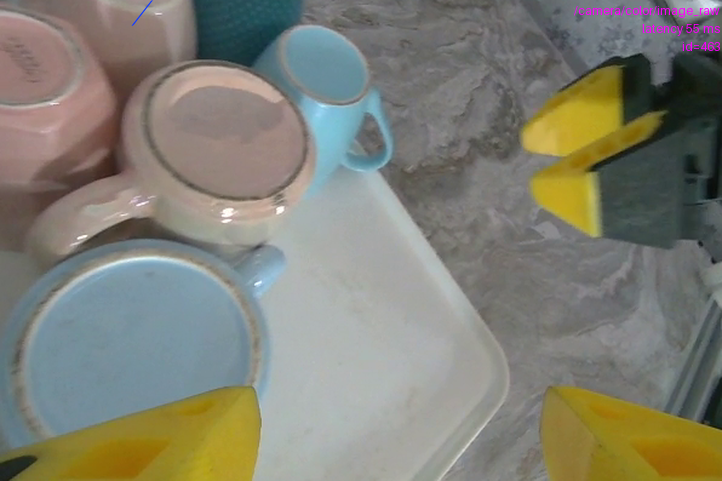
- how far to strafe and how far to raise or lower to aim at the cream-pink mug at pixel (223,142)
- 0.078 m to the left, 0.018 m up
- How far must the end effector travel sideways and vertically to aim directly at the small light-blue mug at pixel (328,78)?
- 0.041 m to the left, 0.036 m up
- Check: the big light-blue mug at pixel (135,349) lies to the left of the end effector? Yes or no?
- yes
